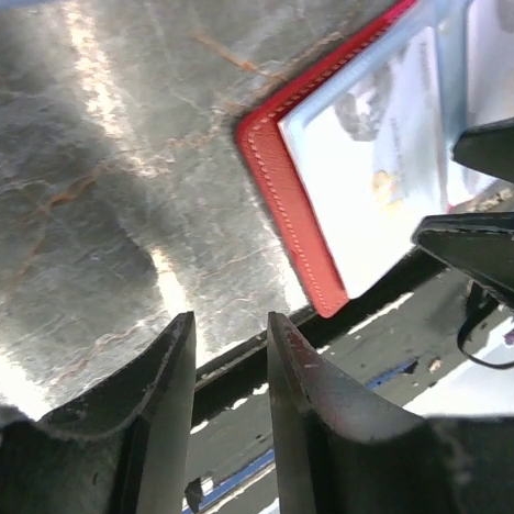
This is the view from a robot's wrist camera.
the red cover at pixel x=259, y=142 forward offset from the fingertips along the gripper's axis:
37 mm
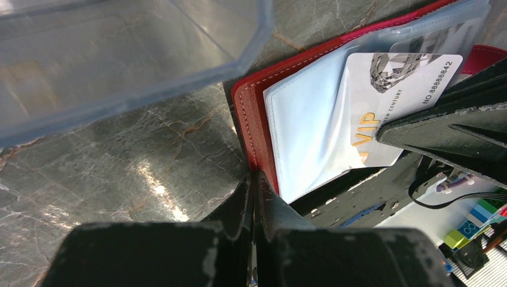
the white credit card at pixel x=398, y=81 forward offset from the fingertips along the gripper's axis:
26 mm
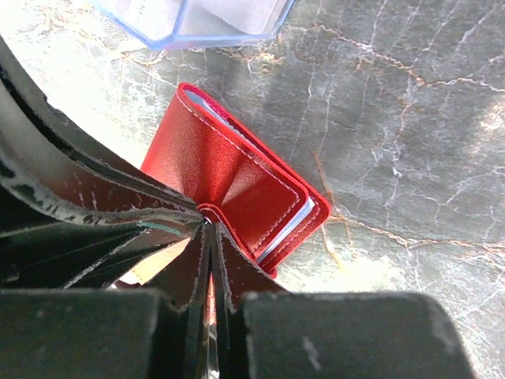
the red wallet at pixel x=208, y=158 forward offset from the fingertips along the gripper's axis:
22 mm
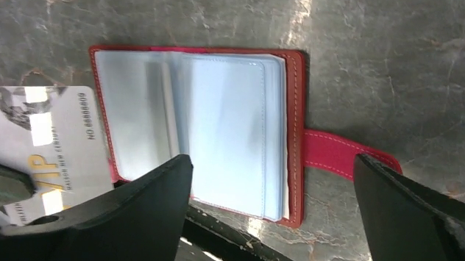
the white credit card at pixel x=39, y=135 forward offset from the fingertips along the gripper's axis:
9 mm
